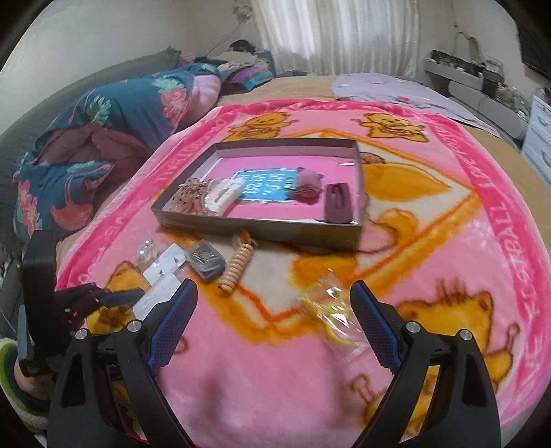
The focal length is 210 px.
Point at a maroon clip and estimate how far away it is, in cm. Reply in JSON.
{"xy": [337, 193], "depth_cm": 26.7}
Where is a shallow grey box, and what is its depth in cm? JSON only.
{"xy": [343, 237], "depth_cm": 21.7}
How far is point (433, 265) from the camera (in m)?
0.186
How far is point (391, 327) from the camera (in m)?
0.071
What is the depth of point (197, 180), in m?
0.349
